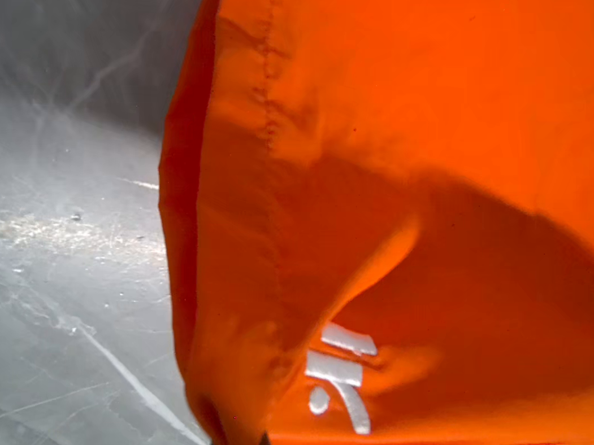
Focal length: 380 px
Q: How much distance separates the camera from pixel <430, 125>? Reply in plain English.
A: About 8.3 inches.
Q: Would you say pixel <466, 169> sits under 20 inches away from the camera? Yes or no?
A: Yes.
Q: How far does pixel <466, 169> sit from pixel <146, 388>? Reply in plain English.
A: They're about 8.7 inches apart.
Q: Distance from pixel <430, 125> to pixel <186, 427>? Reply in plain English.
A: The distance is about 8.7 inches.
Q: How far is pixel <210, 19> from where the picture was taken? Reply in plain English.
A: Around 5.7 inches.
Q: What's the z-distance of pixel <468, 53> from the camera? Reply in plain English.
A: Maybe 8.3 inches.
Q: I need to know: is pixel <0, 246> nearer the camera than pixel <186, 427> is? Yes or no?
A: Yes.
Q: Between pixel <0, 246> and pixel <468, 53>, what's the distance? Reply in plain English.
A: Just about 9.3 inches.
